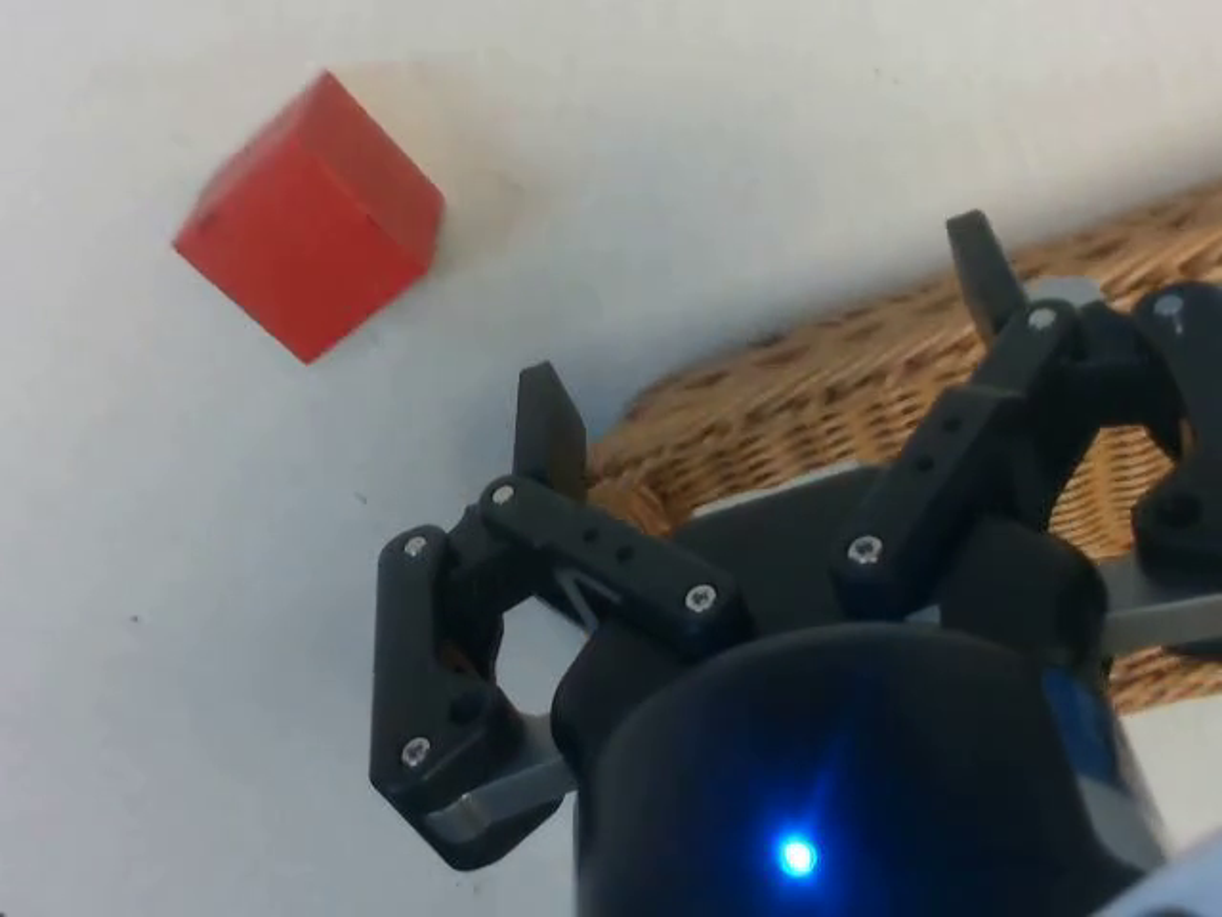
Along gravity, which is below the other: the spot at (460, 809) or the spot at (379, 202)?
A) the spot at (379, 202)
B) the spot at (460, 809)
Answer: A
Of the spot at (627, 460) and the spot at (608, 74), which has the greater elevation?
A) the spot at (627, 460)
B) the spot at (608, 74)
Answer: A
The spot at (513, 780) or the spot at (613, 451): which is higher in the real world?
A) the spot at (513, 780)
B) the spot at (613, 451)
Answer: A
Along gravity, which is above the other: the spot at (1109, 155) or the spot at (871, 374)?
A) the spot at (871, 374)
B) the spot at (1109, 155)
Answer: A
